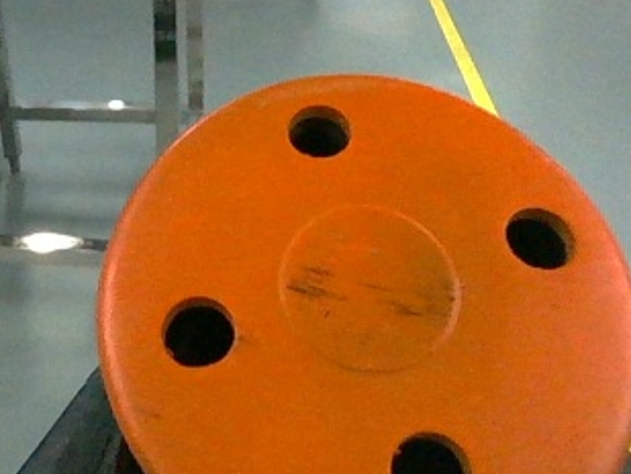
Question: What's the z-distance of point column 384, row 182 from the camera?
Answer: 6.8 centimetres

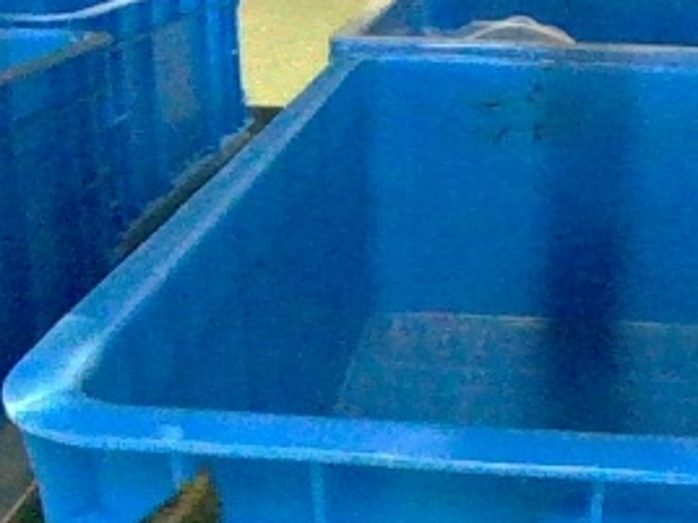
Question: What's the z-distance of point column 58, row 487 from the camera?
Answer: 21.2 centimetres

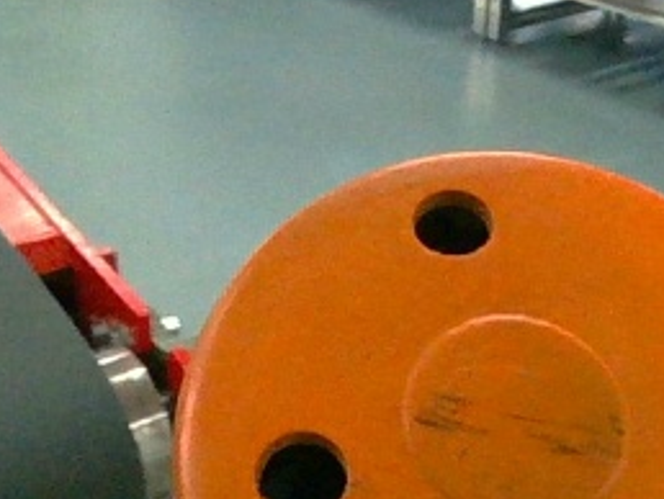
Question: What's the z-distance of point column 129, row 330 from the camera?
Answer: 53.6 centimetres

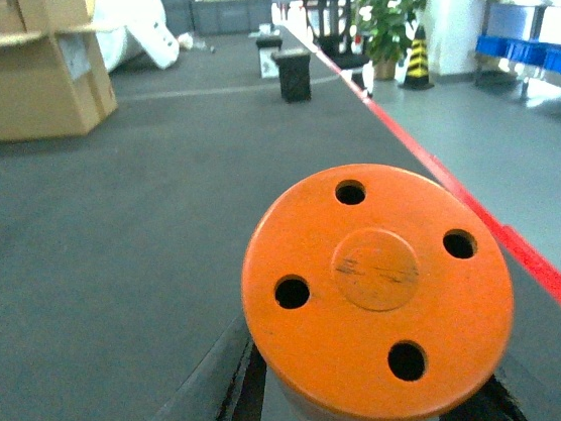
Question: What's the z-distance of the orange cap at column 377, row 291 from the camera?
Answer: 6.3 centimetres

